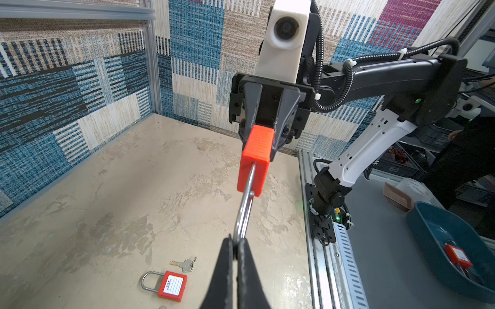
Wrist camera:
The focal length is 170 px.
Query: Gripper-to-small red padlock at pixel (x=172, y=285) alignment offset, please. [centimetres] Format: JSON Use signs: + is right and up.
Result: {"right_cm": -12.4, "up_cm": -29.1}
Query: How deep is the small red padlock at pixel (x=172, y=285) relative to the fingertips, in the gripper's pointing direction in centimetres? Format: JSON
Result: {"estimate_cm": 13.2}
